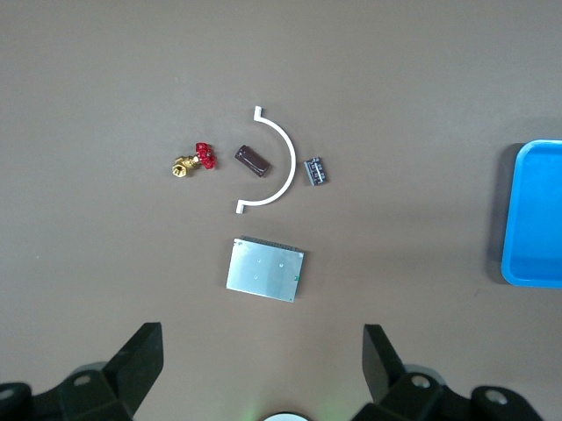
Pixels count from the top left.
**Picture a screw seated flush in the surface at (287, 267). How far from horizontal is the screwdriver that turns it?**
~90 degrees

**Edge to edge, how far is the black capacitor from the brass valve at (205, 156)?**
~36 mm

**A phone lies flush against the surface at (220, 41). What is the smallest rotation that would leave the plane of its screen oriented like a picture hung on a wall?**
~90 degrees

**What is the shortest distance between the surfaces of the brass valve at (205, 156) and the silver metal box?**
~136 mm

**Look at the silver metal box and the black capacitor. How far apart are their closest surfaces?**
~112 mm

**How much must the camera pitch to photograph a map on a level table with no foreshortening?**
~8 degrees

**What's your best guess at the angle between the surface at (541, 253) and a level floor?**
~1 degree

